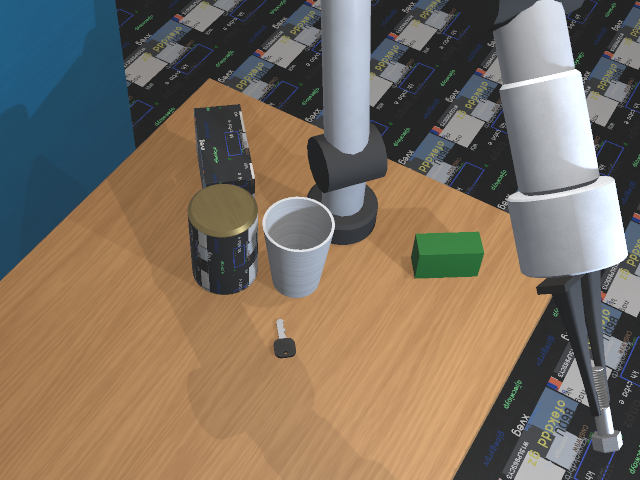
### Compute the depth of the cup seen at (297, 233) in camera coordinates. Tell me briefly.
Maybe 107.9 cm.

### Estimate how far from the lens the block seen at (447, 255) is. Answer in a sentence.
The block seen at (447, 255) sits about 107.6 cm away.

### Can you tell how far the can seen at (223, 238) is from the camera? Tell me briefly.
99.5 cm, roughly.

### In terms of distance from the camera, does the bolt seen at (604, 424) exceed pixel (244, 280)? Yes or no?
no

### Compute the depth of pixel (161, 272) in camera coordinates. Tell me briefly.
Estimated at 109.3 cm.

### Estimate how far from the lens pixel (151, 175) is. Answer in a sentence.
Its depth is about 118.5 cm.

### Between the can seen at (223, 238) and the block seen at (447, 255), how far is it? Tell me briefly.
Best guess: 25.5 cm.

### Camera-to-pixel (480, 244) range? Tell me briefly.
108.6 cm.

